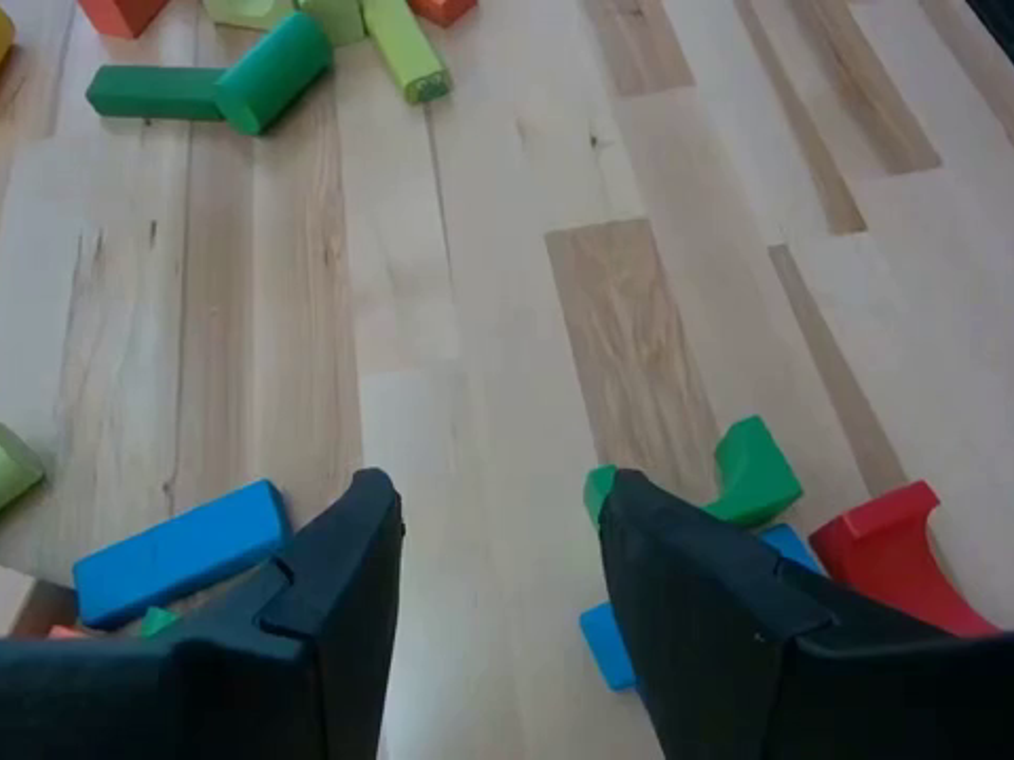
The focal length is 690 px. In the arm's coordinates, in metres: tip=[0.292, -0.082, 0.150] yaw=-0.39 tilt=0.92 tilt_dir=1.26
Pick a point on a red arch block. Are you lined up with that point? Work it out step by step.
Red arch block: pixel (873, 547)
Where the gripper would land if lowered straight down: (513, 668)
Error right in the picture ~ 0.113 m
Error up in the picture ~ 0.029 m
Picture right, in the arm's axes = (cos(yaw), sin(yaw)) = (cos(-0.39), sin(-0.39)) = (0.925, -0.380)
Picture up, in the arm's axes = (-sin(yaw), cos(yaw)) = (0.380, 0.925)
Move = error right * picture right + error up * picture up = 0.113 * (0.925, -0.380) + 0.029 * (0.380, 0.925) = (0.116, -0.016) m
New position = tip + move = (0.292, -0.082) + (0.116, -0.016) = (0.408, -0.098) m
Distance to move = sqrt(0.116**2 + (-0.016)**2) = 0.117 m
Lined up (within 0.02 m)? 0.117 >= 0.02, so no
